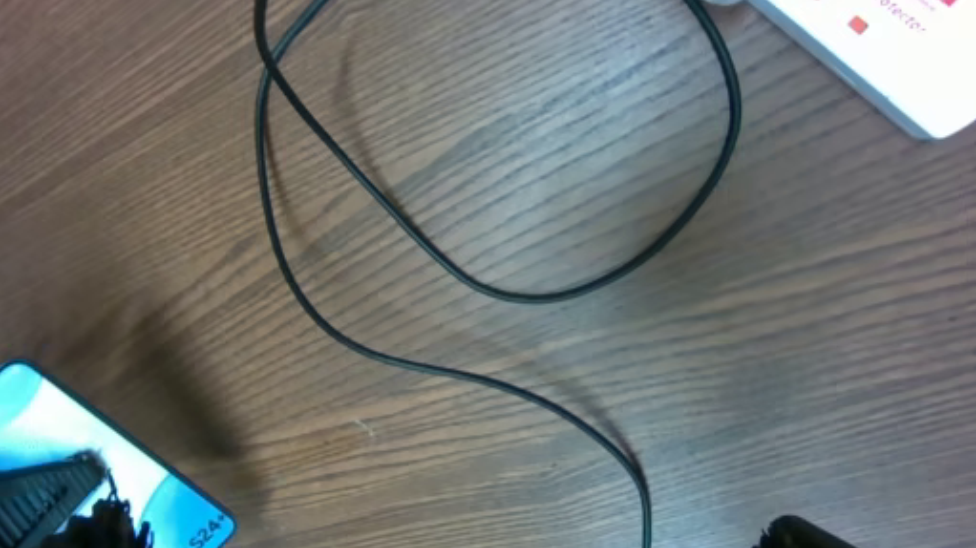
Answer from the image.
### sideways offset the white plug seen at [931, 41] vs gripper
Right: 0.181 m.

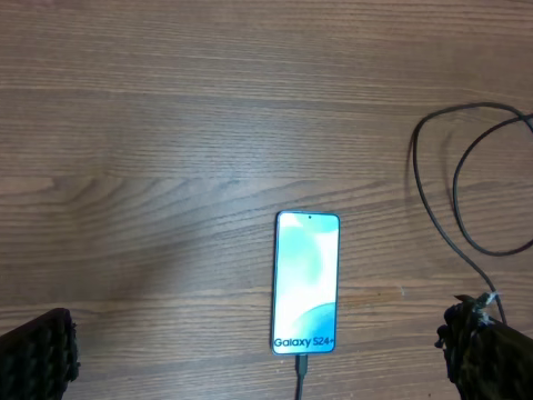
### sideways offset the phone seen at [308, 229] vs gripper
Right: 0.064 m.

